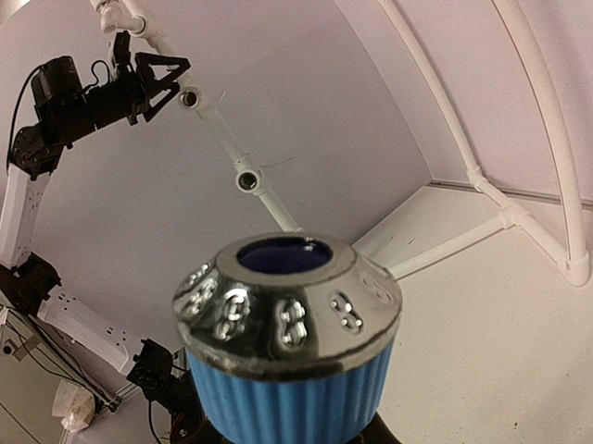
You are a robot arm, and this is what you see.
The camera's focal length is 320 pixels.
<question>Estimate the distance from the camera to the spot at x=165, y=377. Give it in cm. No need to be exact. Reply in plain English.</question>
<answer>Roughly 49 cm from the viewpoint.</answer>
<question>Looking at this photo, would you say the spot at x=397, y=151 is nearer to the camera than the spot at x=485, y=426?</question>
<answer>Nope</answer>
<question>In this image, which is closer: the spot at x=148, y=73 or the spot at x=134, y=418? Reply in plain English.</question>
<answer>the spot at x=148, y=73</answer>
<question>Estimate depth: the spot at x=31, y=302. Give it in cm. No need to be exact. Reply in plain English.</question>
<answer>Estimated at 40 cm.</answer>
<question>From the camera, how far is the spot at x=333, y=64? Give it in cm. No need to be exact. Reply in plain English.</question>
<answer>Its depth is about 69 cm.</answer>
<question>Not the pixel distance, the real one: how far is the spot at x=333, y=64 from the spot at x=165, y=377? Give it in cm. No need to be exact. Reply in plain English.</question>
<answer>Around 76 cm.</answer>
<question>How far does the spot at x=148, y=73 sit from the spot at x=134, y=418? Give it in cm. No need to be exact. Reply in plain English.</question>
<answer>approx 70 cm</answer>
